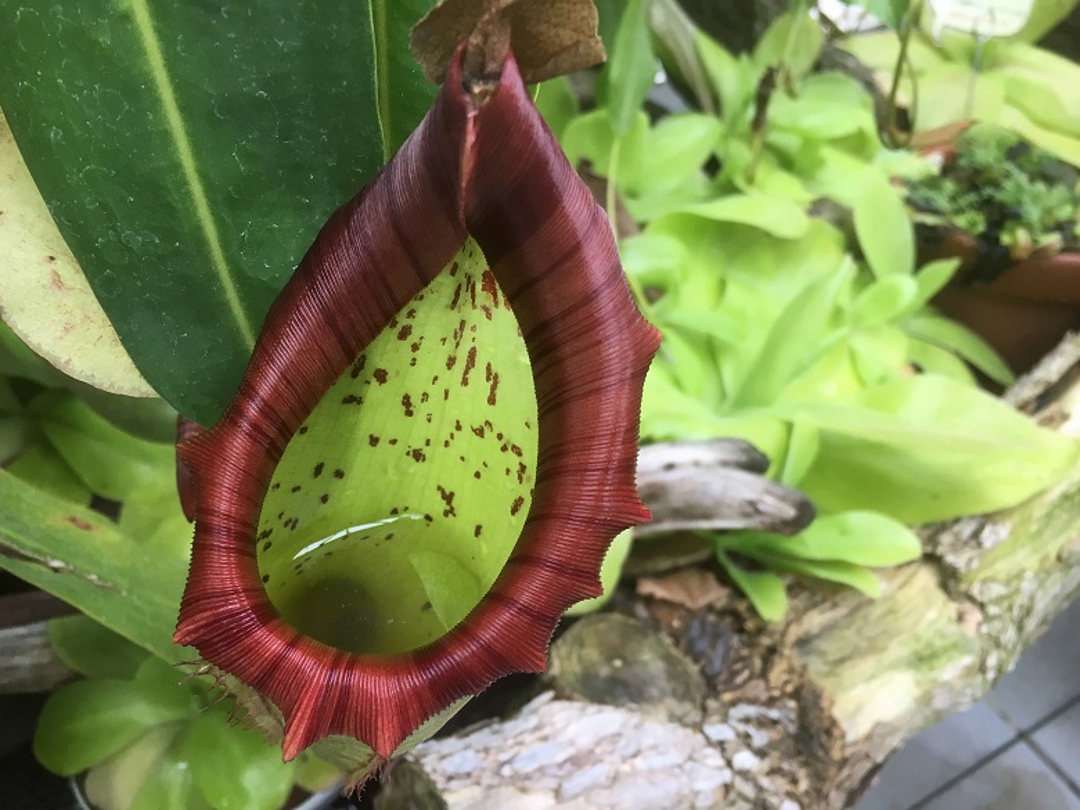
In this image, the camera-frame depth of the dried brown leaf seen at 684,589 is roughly 0.37 m.
